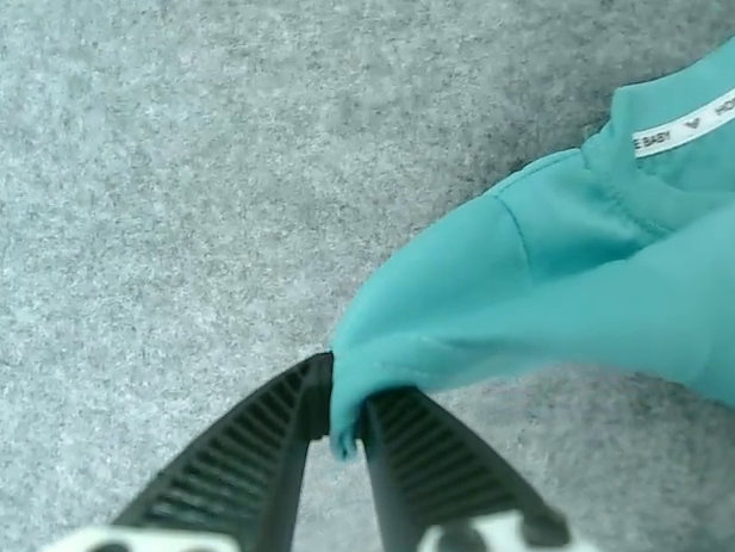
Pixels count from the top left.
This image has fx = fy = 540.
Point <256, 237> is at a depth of 24.9 cm.
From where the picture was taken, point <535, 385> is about 23.0 cm away.
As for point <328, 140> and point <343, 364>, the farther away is point <328, 140>.
